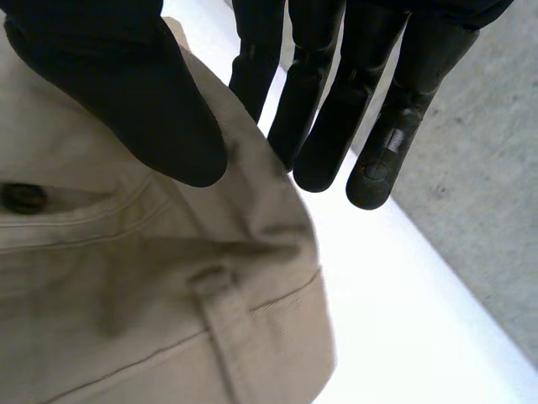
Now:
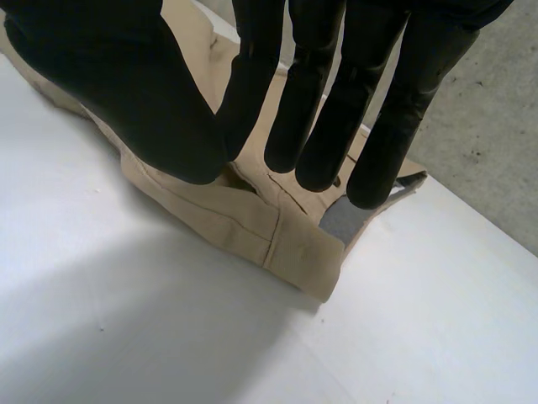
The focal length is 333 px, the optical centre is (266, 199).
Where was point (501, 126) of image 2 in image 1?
[470, 168]
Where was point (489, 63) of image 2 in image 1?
[471, 103]
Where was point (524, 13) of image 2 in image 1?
[513, 62]
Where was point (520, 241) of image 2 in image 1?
[464, 281]
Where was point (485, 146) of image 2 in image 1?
[451, 184]
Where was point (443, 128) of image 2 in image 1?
[415, 157]
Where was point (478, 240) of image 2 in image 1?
[425, 276]
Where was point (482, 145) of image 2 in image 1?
[449, 182]
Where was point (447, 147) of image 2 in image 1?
[416, 177]
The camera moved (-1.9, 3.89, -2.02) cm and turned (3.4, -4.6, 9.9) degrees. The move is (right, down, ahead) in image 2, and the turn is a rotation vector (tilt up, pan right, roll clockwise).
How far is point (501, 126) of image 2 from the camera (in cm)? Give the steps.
Same point in image 1: (470, 168)
Lens distortion: small
With the camera's turn undone = (470, 168) rotated by (-3.4, 4.6, -9.9) degrees = (500, 148)
Parallax in y = 148 - 126 = 22 px
Pixels from centre = 148 - 199 = -51 px
Depth = (focal length * move down - pixels from centre * move ahead) / parallax = (333 * 3.89 - (-51) * (-2.02)) / 22 = (1295.37 - 103.02) / 22 = 1192.35 / 22 = 54.2 cm
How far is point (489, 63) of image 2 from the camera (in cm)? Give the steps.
Same point in image 1: (471, 103)
Lens distortion: small
With the camera's turn undone = (471, 103) rotated by (-3.4, 4.6, -9.9) degrees = (486, 83)
Parallax in y = 83 - 63 = 20 px
Pixels from centre = 83 - 199 = -116 px
Depth = (focal length * move down - pixels from centre * move ahead) / parallax = (333 * 3.89 - (-116) * (-2.02)) / 20 = (1295.37 - 234.32) / 20 = 1061.05 / 20 = 53.1 cm
